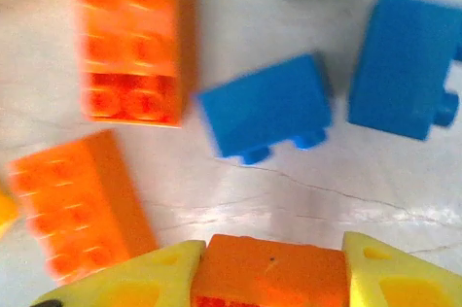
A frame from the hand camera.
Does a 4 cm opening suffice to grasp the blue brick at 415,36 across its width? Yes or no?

yes

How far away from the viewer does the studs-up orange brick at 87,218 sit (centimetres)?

13.0 cm

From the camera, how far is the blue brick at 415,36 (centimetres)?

8.5 cm

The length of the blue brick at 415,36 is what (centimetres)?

3.0 cm

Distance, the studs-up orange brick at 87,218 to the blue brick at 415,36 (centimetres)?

11.7 cm

